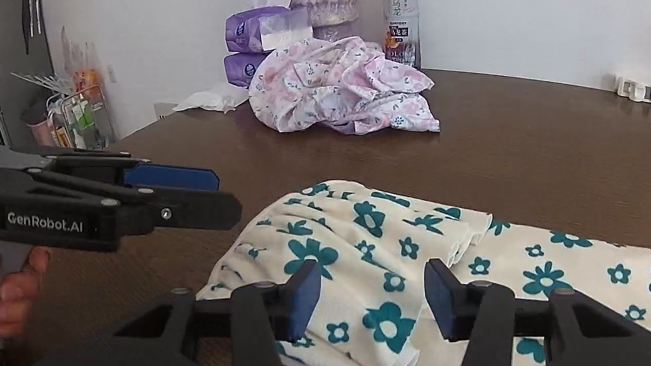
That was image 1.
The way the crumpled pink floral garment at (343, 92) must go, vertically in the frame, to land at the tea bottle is up.
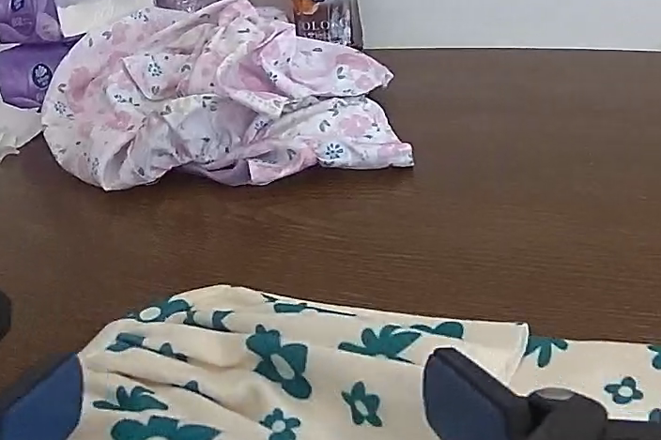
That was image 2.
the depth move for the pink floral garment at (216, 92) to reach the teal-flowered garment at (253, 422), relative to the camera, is closer
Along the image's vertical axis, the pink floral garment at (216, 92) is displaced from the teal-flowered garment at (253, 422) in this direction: up.
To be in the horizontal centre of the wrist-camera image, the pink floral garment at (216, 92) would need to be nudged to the right.
